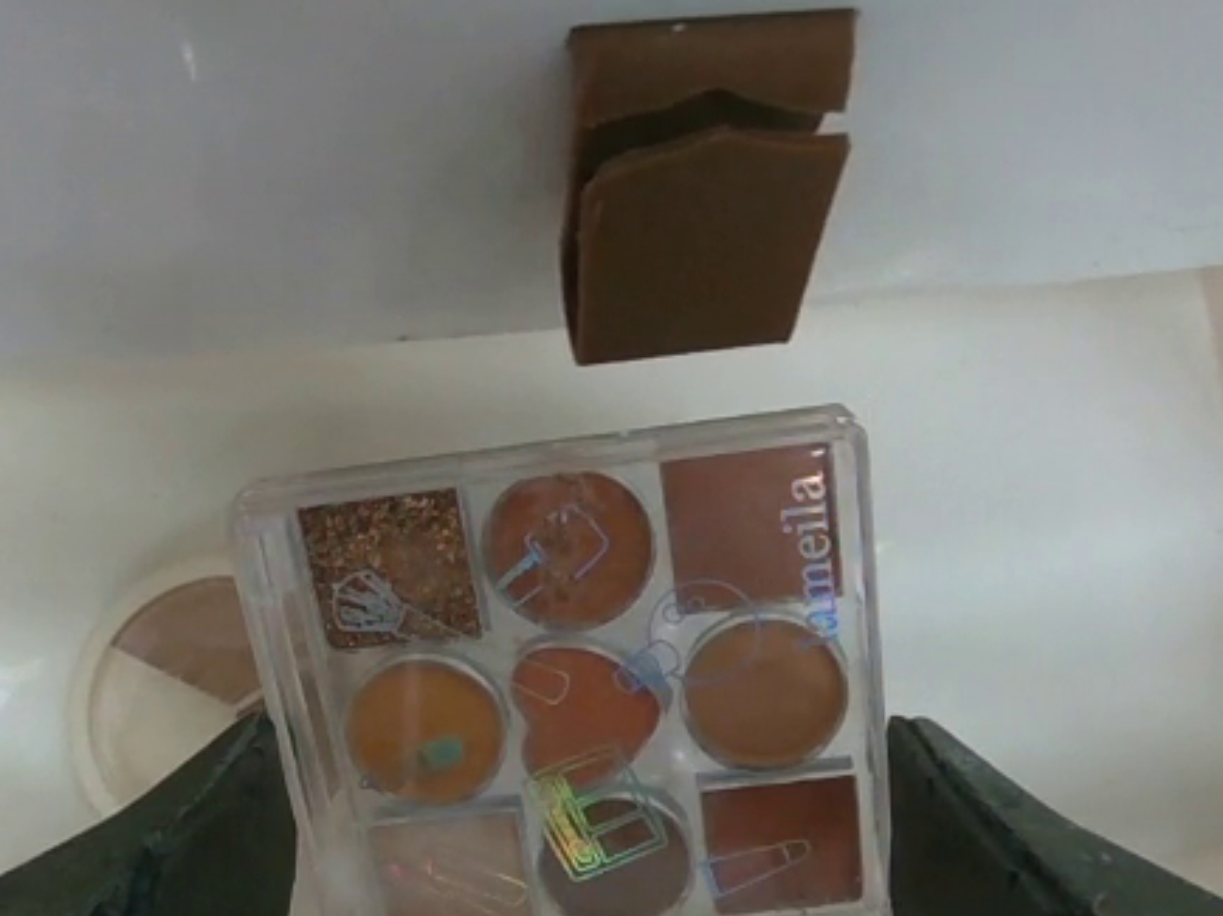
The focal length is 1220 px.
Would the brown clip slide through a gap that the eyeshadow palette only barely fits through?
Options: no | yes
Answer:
yes
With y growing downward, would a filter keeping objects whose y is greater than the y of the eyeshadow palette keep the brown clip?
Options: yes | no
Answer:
no
